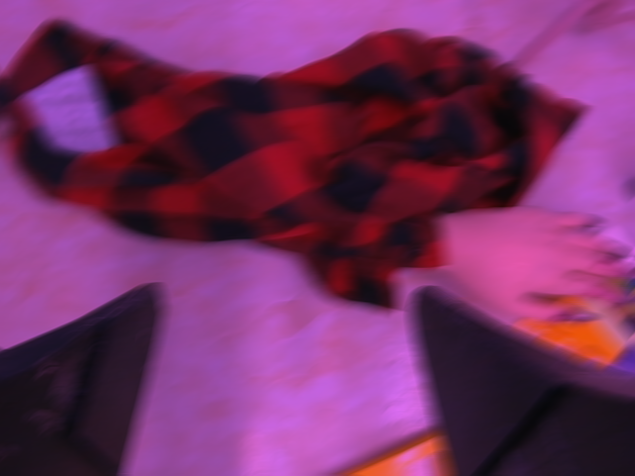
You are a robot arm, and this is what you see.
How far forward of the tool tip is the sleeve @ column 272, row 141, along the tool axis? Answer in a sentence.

The sleeve @ column 272, row 141 lies ahead of the gripper tips, along the gripper axis, by 0.166 meters.

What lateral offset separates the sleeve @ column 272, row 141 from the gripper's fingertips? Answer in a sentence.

The side-to-side move that centers the gripper on the sleeve @ column 272, row 141 is 0.008 meters to the left.

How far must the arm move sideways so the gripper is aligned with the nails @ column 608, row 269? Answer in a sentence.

I need to move sideways to line up with the nails @ column 608, row 269, and the move is 0.256 meters to the right.

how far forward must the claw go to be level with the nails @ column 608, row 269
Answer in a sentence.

Along the gripper's pointing direction, the nails @ column 608, row 269 lies ahead of the fingertips by 0.123 meters.

